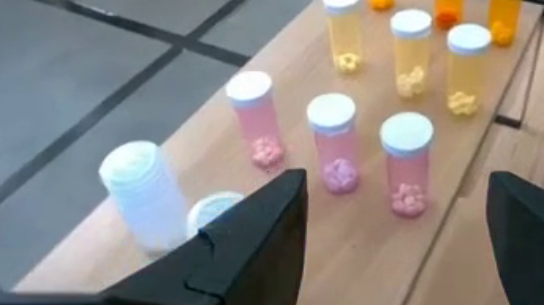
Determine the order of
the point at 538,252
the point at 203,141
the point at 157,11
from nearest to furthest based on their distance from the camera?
the point at 538,252 < the point at 203,141 < the point at 157,11

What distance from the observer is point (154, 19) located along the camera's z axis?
2413mm

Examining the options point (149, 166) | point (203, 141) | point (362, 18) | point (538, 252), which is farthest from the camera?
point (362, 18)

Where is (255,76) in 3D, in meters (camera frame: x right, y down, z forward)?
(-0.009, -0.045, 0.308)

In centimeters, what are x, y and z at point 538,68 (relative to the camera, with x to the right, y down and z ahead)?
(31.4, -9.8, 55.7)

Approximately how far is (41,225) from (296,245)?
5.683 feet

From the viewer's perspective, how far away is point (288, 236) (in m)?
0.09

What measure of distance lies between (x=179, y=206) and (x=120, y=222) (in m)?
0.05

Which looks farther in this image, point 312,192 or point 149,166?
point 312,192

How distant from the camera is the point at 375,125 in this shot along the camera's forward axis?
13.42 inches

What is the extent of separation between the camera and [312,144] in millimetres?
345

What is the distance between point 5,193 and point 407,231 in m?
1.77

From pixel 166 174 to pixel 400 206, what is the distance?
130mm

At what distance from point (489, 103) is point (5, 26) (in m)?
2.70

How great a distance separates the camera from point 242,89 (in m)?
0.30

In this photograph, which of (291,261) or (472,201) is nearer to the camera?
(291,261)

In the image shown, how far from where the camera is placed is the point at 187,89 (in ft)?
6.64

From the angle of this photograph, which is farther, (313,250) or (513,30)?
(513,30)

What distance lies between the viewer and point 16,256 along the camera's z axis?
5.309 feet

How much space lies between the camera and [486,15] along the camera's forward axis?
40.2 cm

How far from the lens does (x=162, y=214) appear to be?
29.1 cm

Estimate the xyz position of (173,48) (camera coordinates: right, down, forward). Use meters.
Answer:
(-0.405, -0.443, 2.226)

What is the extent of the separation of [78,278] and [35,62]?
7.355ft
